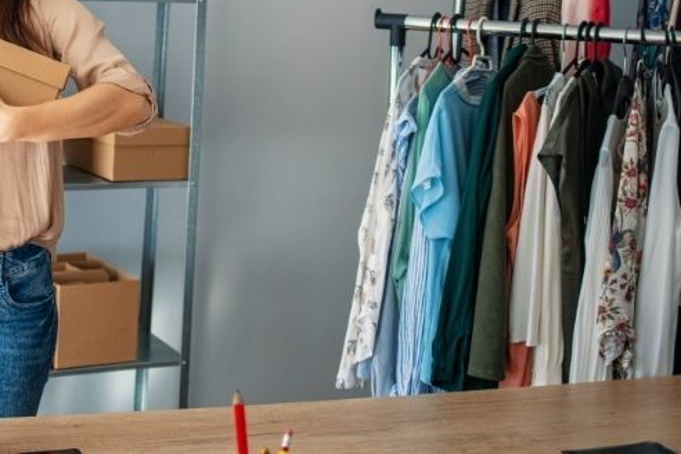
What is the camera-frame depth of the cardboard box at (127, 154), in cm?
340.8
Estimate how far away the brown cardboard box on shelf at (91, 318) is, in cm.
336.3
